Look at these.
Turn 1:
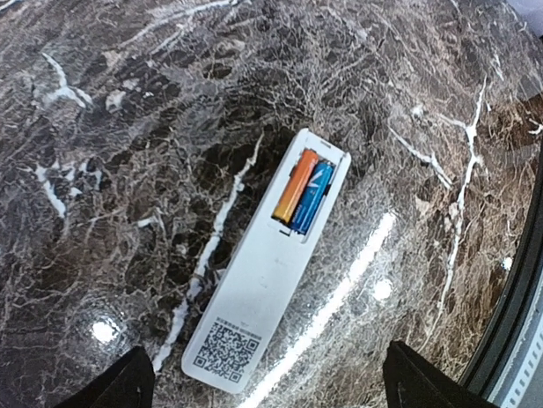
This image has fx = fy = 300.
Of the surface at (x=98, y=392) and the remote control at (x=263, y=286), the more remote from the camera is the remote control at (x=263, y=286).
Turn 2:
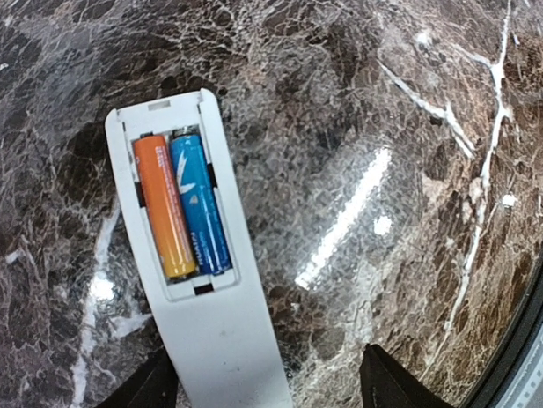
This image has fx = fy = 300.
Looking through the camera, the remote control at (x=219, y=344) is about 3 in away.
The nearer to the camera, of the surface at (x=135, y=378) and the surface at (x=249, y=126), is the surface at (x=135, y=378).
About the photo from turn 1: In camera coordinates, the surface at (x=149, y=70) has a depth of 7 in.
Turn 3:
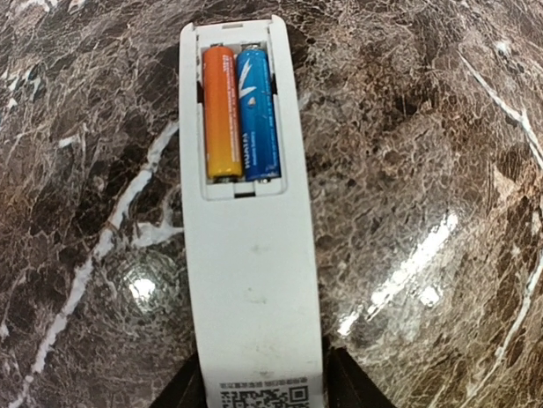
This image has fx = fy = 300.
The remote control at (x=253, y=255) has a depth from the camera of 3 in.
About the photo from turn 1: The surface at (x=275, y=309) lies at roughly 6 in from the camera.
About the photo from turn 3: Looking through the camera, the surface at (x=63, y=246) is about 4 in away.
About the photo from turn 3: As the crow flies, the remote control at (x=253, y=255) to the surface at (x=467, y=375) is 4 in.
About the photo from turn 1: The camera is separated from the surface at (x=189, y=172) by 7 in.
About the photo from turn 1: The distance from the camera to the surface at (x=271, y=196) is 6 in.
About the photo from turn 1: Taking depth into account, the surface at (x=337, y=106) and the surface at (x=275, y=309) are 6 in apart.
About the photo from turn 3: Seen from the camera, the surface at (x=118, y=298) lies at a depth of 4 in.
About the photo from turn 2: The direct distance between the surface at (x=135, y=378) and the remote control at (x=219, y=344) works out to 1 in.
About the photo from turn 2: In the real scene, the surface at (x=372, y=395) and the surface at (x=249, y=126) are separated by 4 in, point to point.
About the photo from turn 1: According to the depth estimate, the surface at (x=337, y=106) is 8 in from the camera.
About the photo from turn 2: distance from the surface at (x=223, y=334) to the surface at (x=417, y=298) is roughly 4 in
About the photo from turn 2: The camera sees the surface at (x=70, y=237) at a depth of 4 in.
